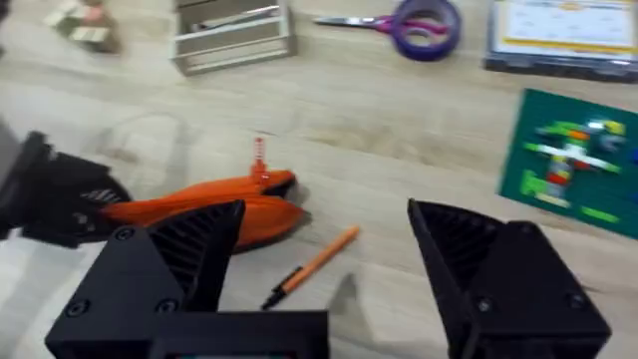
The point at column 122, row 26 lies at roughly 659 mm from the camera.
A string stretched from the point at column 376, row 45 to the point at column 128, row 291 would measure 519 mm.
Comparing the point at column 128, row 291 and the point at column 355, row 63, the smaller distance from the camera belongs to the point at column 128, row 291.
Relative to the camera, the point at column 172, row 149 sits at a depth of 532 mm.
Compared with the point at column 405, row 183, the point at column 376, row 45 is farther from the lens by 98 mm.
